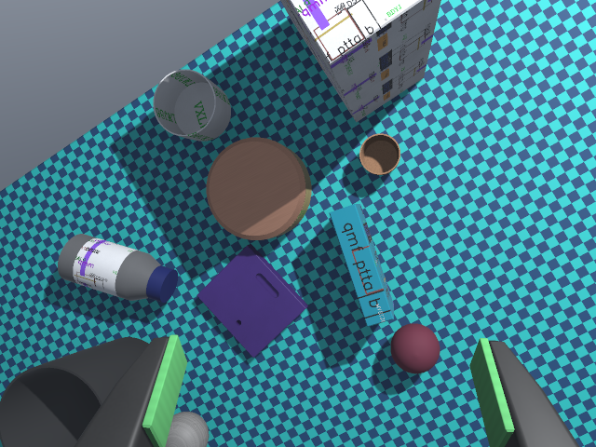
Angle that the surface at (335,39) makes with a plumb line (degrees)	90
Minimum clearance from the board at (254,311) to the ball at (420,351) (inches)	3.0
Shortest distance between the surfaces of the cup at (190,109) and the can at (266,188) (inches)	0.8
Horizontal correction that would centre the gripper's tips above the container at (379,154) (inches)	3.4
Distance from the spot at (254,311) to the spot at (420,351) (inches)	5.7
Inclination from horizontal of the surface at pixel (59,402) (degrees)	85
